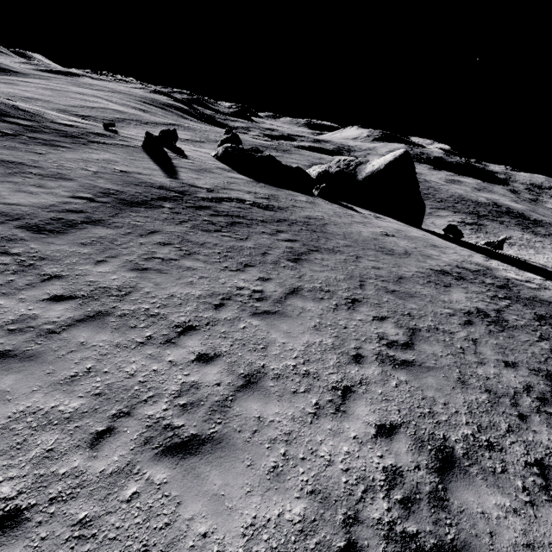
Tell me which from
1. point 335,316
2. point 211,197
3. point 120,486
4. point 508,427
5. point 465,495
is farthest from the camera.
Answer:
point 211,197

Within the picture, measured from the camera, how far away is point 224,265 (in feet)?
33.1

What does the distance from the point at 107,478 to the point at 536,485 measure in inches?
303

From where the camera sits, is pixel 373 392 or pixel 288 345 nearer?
pixel 373 392

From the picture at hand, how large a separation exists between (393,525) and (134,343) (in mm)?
5889

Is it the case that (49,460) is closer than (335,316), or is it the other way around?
(49,460)

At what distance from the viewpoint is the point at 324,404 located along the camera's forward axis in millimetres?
5930

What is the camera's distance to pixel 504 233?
52.2 metres

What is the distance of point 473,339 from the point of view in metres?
9.34

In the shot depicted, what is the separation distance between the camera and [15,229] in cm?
916

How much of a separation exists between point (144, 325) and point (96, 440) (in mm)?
2765

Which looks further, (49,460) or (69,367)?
(69,367)

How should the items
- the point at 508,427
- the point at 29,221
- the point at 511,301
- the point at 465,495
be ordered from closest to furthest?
the point at 465,495, the point at 508,427, the point at 29,221, the point at 511,301

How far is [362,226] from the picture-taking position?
1814 centimetres

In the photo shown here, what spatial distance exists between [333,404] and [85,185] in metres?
14.9

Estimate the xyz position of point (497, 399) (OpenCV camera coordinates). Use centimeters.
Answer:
(573, 321, 715)

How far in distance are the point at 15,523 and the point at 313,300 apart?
25.5ft

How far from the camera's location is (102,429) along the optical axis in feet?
15.1

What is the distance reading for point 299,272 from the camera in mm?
10781

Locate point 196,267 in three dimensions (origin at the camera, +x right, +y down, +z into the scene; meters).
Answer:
(-2.76, -0.28, 9.55)

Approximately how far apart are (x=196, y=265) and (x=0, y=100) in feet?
87.7

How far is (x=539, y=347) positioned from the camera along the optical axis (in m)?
9.80

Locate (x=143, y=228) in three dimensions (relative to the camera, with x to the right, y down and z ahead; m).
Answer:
(-5.37, -1.94, 11.20)
